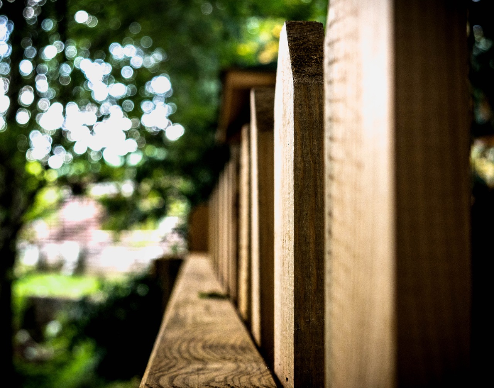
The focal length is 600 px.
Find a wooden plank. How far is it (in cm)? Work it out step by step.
Pixel: (264, 222)
Edge pixels: (262, 89), (269, 366)
Size in pixels = sqrt((269 - 262)**2 + (366 - 89)**2) = 277 px
True size ~ 40.3 cm
Depth = focal length * true size / size in pixels = 600 * 40.3 / 277 = 87.3 cm
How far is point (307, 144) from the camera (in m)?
0.752
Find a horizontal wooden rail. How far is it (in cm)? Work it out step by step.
Pixel: (203, 338)
Edge pixels: (182, 265), (219, 387)
Size in pixels = sqrt((219 - 182)**2 + (387 - 265)**2) = 127 px
True size ~ 18.3 cm
Depth = focal length * true size / size in pixels = 600 * 18.3 / 127 = 86.5 cm
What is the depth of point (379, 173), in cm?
63.8
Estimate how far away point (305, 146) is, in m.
0.752
